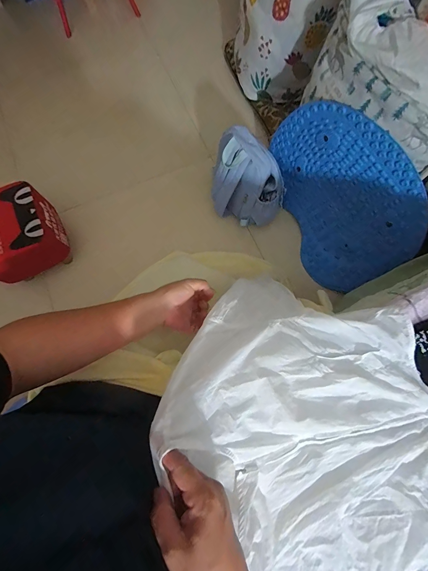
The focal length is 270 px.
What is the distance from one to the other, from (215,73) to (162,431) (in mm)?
2072

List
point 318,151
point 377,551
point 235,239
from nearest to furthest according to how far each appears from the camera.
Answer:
point 377,551, point 318,151, point 235,239

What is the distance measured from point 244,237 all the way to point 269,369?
0.781 meters

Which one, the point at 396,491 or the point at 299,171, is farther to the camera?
the point at 299,171

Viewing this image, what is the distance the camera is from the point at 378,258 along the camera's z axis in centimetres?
88.4

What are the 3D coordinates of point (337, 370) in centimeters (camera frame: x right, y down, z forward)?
(20.3, 13.9, 45.1)

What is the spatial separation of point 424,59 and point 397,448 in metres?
0.768

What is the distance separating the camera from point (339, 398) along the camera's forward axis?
0.445 metres

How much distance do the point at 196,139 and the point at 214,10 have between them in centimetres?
70.9

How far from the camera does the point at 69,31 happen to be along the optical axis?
1.551 meters

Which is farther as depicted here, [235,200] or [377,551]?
[235,200]

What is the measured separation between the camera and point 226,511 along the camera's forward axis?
259 mm

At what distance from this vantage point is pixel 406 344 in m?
0.475

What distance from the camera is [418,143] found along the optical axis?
67.4cm

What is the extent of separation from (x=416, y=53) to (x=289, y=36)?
0.541 metres

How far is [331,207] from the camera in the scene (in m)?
0.974

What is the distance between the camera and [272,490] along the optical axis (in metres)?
0.391

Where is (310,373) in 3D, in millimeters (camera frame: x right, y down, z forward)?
(155, 141, 438)

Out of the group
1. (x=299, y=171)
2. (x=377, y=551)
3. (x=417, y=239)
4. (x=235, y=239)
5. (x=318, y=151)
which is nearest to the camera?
(x=377, y=551)

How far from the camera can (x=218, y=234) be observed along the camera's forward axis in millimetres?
1168

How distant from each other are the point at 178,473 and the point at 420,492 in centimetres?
41.4

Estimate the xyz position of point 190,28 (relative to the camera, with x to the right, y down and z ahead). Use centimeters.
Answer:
(-13.7, -152.1, 162.1)

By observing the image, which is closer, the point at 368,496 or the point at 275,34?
the point at 368,496
